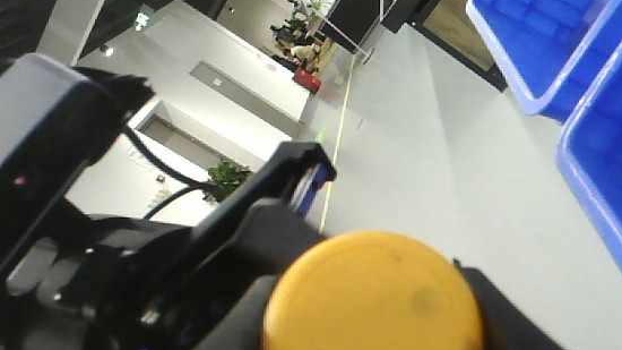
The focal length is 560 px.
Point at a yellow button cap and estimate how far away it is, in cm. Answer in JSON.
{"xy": [373, 338], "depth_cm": 8.9}
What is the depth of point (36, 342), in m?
0.161
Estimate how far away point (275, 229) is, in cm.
17.5
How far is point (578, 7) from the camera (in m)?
0.787
